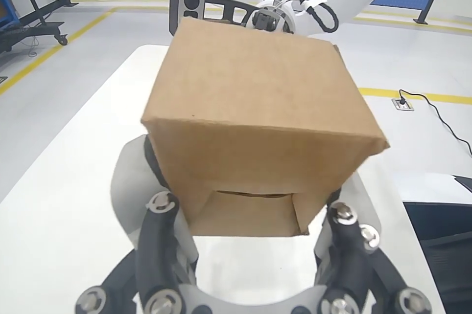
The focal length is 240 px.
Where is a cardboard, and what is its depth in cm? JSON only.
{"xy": [258, 123], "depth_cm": 7.1}
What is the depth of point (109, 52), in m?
1.960
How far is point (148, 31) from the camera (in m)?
2.282
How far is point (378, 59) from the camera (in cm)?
205.2
